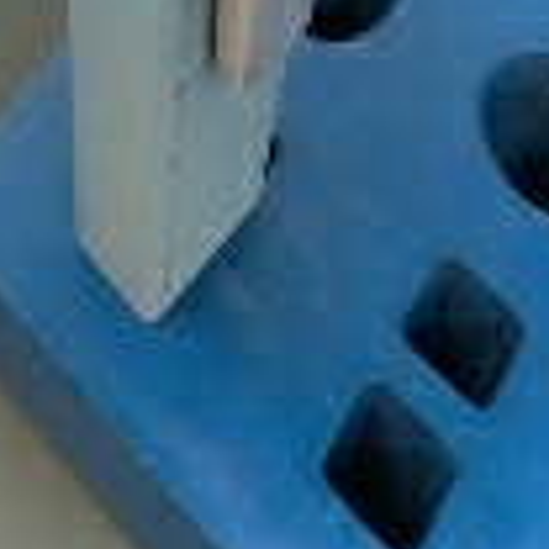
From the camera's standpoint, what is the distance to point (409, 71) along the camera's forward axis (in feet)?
0.75

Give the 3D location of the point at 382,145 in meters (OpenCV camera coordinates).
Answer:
(0.027, -0.025, 0.216)

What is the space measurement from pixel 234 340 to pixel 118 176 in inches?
1.67

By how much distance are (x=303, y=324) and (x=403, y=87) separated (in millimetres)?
63

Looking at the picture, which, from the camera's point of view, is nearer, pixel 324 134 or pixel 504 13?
pixel 324 134

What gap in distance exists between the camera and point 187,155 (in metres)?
0.16

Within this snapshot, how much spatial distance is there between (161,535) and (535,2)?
0.505 feet

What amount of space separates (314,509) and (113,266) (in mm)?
57

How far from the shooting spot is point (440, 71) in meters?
0.23

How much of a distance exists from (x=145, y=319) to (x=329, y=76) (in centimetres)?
7.5

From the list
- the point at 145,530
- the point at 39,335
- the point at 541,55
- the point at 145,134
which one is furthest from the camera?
the point at 541,55

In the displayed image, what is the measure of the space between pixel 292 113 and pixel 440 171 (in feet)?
0.13

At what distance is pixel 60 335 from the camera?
7.12 inches

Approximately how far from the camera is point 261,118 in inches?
6.94

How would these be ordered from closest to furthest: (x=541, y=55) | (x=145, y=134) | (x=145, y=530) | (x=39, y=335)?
(x=145, y=134)
(x=39, y=335)
(x=145, y=530)
(x=541, y=55)

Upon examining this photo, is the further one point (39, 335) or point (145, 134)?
point (39, 335)

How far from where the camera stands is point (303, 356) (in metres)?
0.19

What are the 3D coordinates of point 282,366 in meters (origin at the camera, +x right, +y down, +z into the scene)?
(0.001, 0.015, 0.188)

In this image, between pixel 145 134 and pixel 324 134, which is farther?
pixel 324 134

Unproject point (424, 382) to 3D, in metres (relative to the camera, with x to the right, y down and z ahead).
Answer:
(0.032, 0.017, 0.193)

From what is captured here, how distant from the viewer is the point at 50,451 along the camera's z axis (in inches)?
8.73

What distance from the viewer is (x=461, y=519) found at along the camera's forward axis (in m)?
0.18

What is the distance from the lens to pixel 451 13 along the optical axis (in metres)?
0.24
